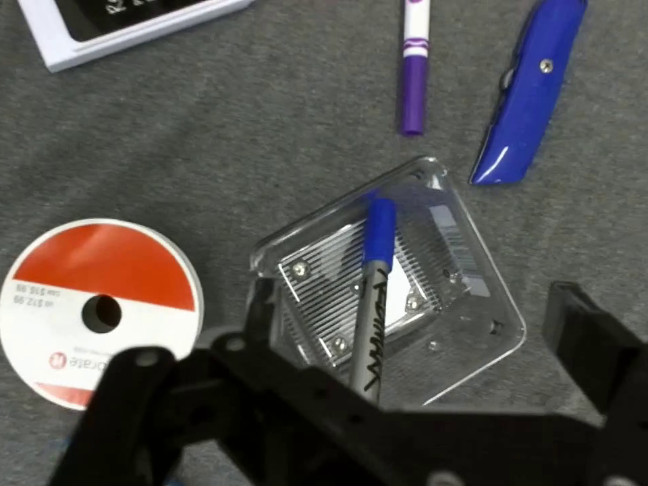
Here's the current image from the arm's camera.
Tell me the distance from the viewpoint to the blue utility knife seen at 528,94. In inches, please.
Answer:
About 11.5 inches.
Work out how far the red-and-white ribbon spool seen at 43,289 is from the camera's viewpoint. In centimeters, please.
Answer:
I'd say 24.9 centimeters.
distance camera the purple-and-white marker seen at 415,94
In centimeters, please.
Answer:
About 28.8 centimeters.
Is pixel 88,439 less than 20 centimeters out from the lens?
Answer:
yes
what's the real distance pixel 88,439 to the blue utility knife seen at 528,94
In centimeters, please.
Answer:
Somewhere around 29.0 centimeters.
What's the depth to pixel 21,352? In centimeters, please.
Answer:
24.8 centimeters, roughly.
